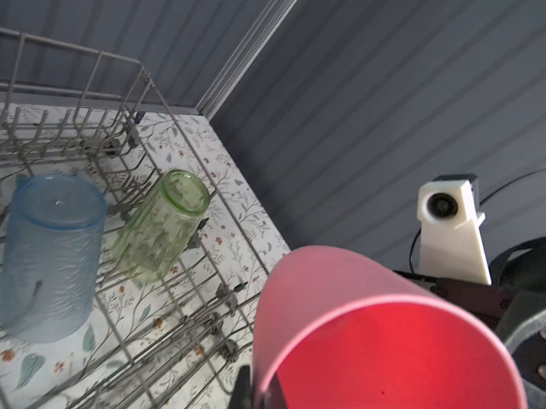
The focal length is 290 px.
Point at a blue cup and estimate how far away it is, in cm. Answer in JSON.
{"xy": [50, 258], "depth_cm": 23.1}
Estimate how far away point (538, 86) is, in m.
0.481
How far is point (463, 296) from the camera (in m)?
0.206
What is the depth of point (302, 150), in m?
0.722
